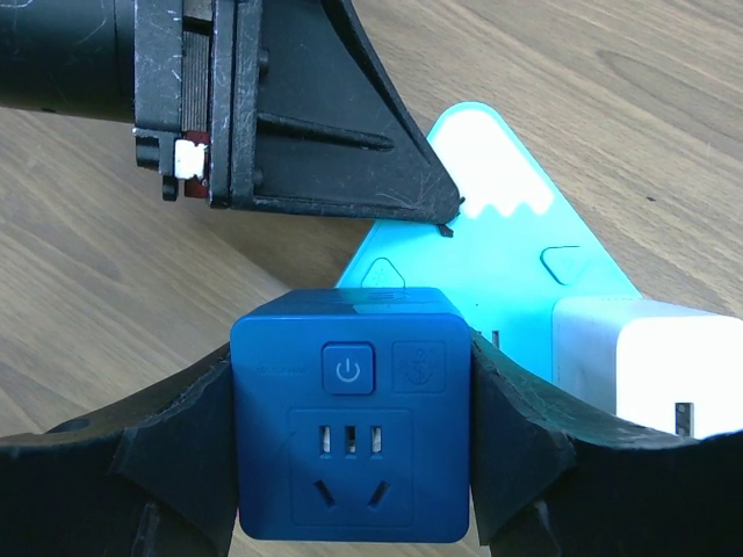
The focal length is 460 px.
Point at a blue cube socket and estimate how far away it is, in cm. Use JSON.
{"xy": [352, 377], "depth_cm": 10.9}
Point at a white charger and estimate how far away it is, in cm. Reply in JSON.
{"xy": [656, 364], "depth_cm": 12.1}
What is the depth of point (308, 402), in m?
0.111
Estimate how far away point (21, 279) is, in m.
0.219
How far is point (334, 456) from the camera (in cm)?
11.0
